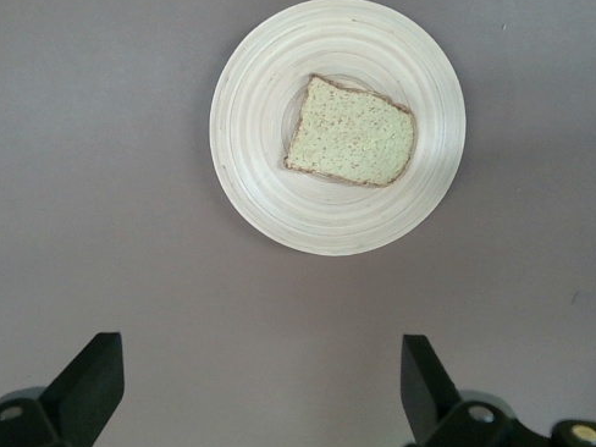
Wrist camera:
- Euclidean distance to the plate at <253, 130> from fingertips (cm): 42.8
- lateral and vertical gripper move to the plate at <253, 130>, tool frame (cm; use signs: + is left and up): +3.7, +9.1
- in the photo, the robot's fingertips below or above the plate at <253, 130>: below
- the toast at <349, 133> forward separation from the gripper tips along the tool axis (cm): 41.3
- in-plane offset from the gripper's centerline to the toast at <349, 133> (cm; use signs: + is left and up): -7.9, +8.6
